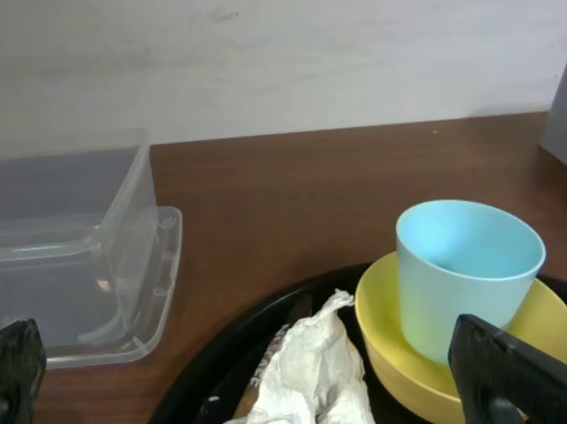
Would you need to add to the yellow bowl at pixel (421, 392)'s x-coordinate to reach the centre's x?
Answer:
No.
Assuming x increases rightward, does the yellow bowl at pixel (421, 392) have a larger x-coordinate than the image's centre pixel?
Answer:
Yes.
